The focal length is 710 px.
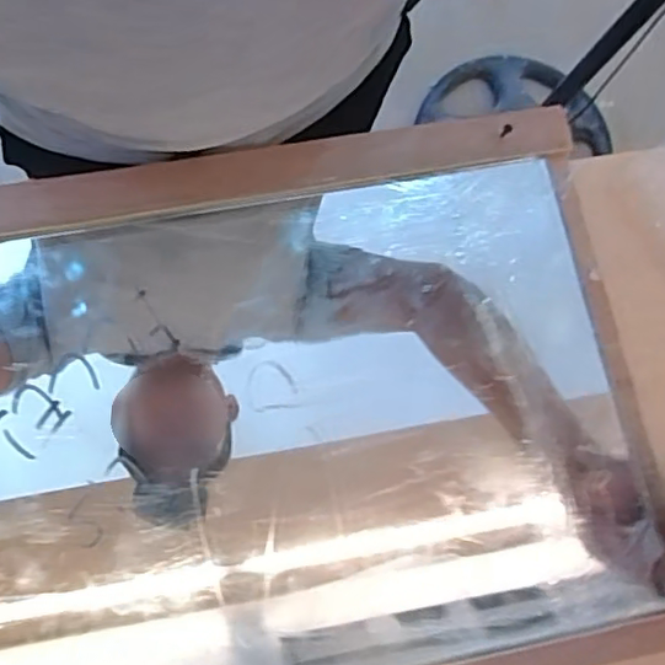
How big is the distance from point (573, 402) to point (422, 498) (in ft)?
0.433

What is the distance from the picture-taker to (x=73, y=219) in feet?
1.610

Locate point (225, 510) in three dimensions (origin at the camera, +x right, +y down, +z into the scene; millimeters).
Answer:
(-74, 120, 472)

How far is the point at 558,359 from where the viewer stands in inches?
21.34

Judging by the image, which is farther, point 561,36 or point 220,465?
point 561,36

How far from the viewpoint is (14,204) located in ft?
1.604

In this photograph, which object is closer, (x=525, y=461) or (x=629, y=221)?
(x=525, y=461)

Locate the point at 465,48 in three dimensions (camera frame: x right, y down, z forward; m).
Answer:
(0.263, -0.589, 1.538)

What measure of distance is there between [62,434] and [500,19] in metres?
1.378

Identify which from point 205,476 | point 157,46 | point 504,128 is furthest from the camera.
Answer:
point 504,128

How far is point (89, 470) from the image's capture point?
461 mm

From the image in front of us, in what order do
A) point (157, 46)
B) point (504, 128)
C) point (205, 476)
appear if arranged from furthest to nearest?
point (504, 128)
point (205, 476)
point (157, 46)

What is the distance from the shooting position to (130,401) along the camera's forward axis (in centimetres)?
47.7

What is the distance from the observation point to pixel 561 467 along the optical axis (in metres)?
0.522

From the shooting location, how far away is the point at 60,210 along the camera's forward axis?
1.611 ft

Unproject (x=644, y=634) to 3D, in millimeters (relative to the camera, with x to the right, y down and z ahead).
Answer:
(207, 205, 511)

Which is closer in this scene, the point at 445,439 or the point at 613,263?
the point at 445,439

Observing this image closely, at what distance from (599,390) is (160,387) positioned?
0.313 metres

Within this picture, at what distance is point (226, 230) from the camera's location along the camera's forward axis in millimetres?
534

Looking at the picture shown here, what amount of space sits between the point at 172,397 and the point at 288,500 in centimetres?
10.6

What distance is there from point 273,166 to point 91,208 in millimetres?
137

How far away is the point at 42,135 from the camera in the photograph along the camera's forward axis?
499mm

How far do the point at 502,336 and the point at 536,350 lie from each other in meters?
0.026
